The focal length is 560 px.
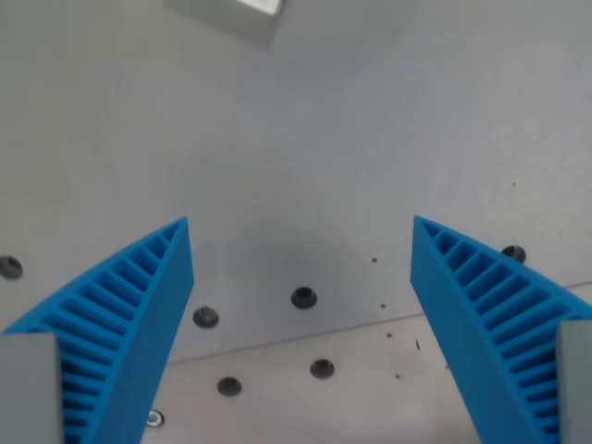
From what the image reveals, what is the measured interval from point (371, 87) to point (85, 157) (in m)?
0.177

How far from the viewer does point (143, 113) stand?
0.333 m

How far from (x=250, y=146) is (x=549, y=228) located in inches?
7.81

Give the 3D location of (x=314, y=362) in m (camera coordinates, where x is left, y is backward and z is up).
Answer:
(-0.013, -0.406, -0.092)

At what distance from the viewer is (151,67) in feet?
1.057

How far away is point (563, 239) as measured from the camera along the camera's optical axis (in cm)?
36.7

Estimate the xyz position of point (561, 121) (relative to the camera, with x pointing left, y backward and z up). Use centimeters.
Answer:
(-15.7, -33.6, 6.7)

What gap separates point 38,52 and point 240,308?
0.654ft

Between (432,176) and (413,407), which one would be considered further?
(413,407)

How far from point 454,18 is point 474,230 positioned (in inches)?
5.14

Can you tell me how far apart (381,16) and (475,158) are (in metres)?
0.102

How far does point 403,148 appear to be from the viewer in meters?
0.341

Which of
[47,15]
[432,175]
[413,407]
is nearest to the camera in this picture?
[47,15]

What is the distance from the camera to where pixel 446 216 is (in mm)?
360

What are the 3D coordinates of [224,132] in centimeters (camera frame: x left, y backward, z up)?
(4.4, -33.7, 6.1)

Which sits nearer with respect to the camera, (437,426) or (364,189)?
(364,189)

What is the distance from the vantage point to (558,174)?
0.349 meters

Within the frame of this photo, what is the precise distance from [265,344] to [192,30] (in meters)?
0.212

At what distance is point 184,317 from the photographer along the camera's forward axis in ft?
1.277

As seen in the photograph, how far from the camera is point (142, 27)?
1.029 ft

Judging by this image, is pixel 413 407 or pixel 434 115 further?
pixel 413 407

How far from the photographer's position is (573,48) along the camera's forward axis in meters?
0.319

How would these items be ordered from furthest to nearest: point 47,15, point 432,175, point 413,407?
point 413,407
point 432,175
point 47,15
